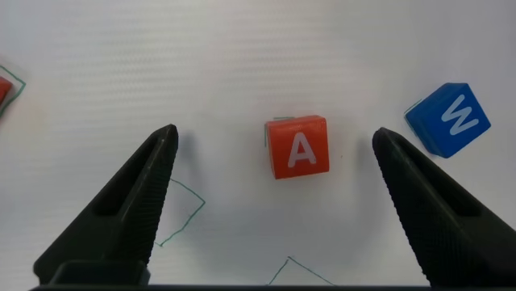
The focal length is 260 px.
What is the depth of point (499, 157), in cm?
16.3
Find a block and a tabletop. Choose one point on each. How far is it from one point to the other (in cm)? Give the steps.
Block: at (297, 146), depth ≈ 13.5 cm
Tabletop: at (242, 56), depth ≈ 13.8 cm
Difference across the image ≈ 5.5 cm
Depth difference = 13.8 - 13.5 = 0.3 cm
Distance = √(difference across the image² + depth difference²) = √(5.5² + 0.3²) = 5.5 cm
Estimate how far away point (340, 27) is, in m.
0.138
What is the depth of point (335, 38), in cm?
14.0
